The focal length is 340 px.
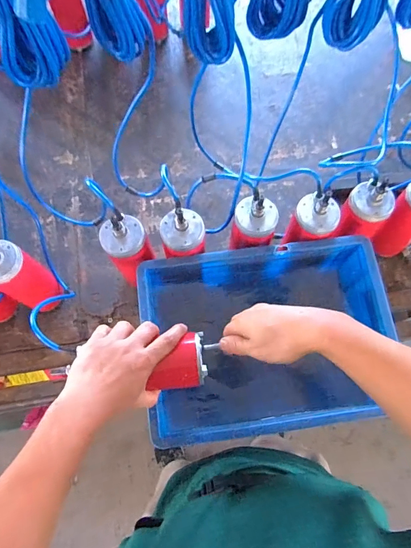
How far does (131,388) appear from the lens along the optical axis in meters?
0.404

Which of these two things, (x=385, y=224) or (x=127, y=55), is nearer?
(x=127, y=55)

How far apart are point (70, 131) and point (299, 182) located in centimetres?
55.0

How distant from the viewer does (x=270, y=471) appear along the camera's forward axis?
1.438 feet

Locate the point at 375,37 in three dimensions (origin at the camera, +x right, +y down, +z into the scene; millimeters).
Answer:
(428, -588, 931)

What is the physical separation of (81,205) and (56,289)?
0.727ft

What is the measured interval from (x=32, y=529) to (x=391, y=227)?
767 millimetres

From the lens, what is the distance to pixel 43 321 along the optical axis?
2.210 feet

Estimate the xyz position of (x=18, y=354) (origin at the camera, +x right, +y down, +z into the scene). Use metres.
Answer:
(-0.369, 0.162, 0.665)

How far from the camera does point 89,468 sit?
4.143ft

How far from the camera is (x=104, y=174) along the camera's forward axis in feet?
2.636

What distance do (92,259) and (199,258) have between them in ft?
0.898

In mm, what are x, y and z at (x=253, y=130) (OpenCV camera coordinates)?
(116, -341, 870)

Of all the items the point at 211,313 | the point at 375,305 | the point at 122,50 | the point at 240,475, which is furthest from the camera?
the point at 211,313

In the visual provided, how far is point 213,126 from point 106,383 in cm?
70.6

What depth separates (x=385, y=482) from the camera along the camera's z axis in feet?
3.858

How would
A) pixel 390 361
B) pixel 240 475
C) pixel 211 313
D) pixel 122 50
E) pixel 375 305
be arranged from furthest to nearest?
pixel 211 313, pixel 375 305, pixel 122 50, pixel 240 475, pixel 390 361

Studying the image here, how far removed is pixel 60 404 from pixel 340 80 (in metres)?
0.979

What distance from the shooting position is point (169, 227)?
57.3 centimetres

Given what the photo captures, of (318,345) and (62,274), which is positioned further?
(62,274)

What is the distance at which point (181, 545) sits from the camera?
0.941ft

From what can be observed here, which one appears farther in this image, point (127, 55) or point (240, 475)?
point (127, 55)

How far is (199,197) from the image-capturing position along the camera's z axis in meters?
0.805
